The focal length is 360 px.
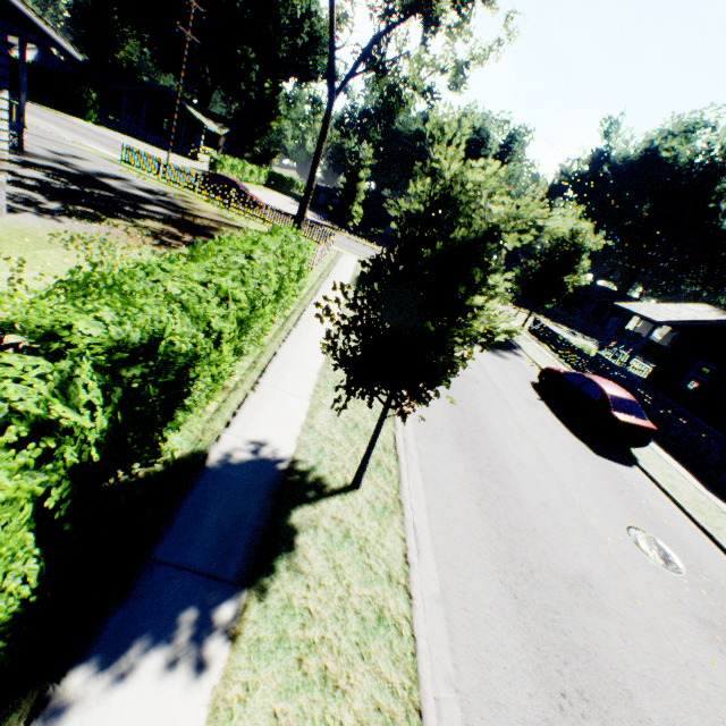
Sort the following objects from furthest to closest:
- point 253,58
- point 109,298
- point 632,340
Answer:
point 632,340 > point 253,58 > point 109,298

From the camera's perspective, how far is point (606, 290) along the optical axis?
56.4 m

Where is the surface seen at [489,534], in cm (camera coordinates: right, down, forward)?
(218, 296, 624)

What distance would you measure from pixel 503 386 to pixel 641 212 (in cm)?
7157

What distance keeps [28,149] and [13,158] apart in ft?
11.8

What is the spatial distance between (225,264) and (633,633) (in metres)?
9.06

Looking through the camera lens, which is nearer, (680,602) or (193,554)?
(193,554)

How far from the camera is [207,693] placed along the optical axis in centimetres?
302

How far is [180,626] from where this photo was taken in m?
3.35

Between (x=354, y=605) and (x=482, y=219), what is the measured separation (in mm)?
4712

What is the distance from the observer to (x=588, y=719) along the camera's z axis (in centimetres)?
414

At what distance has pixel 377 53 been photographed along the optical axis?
63.2 feet

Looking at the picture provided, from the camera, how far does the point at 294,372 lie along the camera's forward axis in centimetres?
837

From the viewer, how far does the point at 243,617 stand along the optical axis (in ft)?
11.8

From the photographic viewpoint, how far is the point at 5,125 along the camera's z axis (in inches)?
355

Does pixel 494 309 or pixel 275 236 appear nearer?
pixel 494 309

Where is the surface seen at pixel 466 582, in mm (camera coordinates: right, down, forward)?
(1482, 3134, 5184)

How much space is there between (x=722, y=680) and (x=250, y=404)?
27.9 feet

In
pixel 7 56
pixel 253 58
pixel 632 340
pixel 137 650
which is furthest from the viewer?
pixel 632 340

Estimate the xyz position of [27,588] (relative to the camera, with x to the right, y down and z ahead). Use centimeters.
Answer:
(-238, 160, 257)

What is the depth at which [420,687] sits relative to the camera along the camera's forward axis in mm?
3666

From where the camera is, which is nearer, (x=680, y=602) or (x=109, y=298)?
(x=109, y=298)

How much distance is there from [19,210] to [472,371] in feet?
51.0
